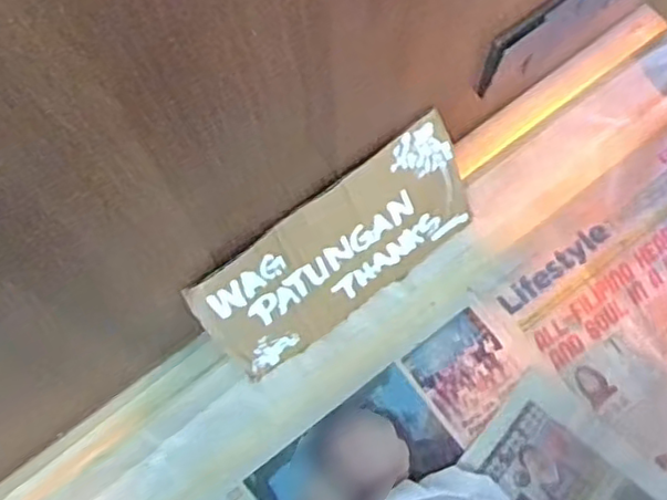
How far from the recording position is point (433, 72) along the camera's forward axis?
1.588ft

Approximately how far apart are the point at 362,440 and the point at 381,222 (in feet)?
0.535

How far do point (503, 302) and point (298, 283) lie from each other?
0.168 m

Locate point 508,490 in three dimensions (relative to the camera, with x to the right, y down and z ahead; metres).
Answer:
(0.125, 0.172, 0.539)

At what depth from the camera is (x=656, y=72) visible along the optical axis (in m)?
0.654

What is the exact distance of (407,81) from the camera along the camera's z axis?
0.468 meters

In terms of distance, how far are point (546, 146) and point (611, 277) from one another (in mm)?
123

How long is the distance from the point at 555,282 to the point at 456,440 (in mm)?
149

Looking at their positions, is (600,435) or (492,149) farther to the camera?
(492,149)

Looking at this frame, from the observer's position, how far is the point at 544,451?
553 mm

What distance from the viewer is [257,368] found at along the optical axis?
56.0 cm

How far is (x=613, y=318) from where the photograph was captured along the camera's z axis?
0.584m

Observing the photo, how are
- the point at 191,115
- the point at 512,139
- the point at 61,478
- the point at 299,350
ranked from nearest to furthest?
the point at 191,115
the point at 61,478
the point at 299,350
the point at 512,139

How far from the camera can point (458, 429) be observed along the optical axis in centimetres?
55.2

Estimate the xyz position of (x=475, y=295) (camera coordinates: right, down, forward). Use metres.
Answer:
(0.111, 0.036, 0.591)

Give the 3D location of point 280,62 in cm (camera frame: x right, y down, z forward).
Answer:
(-2.4, -8.6, 34.6)

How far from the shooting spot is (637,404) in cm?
56.4

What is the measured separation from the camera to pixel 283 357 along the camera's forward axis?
57.1 cm

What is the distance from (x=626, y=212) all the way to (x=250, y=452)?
1.158 ft

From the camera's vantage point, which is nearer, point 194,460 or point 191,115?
point 191,115

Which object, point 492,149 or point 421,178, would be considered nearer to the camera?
point 421,178

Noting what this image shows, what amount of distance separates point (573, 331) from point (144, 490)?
1.116 feet

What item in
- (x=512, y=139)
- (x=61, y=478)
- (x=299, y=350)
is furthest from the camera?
(x=512, y=139)
